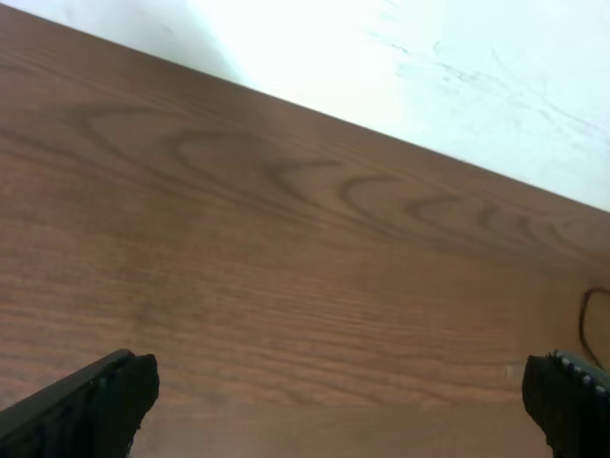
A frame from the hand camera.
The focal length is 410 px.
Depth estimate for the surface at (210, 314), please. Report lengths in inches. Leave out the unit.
16.1
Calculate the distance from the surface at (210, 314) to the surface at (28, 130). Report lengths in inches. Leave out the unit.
9.2
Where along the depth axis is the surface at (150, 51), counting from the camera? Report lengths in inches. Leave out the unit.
18.3
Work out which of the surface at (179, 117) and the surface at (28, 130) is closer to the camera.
surface at (28, 130)
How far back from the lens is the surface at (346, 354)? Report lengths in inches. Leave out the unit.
17.7
